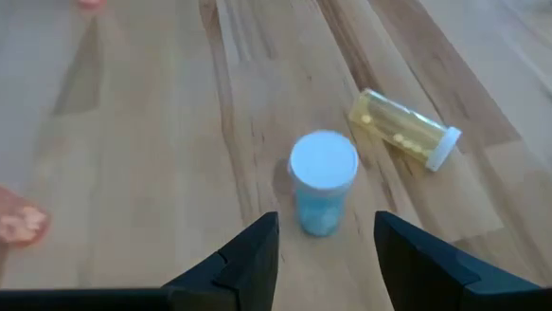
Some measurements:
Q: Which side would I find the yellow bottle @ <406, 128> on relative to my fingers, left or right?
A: right
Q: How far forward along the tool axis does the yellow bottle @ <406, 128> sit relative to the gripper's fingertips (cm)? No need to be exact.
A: 9 cm
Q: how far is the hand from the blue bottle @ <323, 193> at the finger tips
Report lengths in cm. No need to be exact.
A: 1 cm
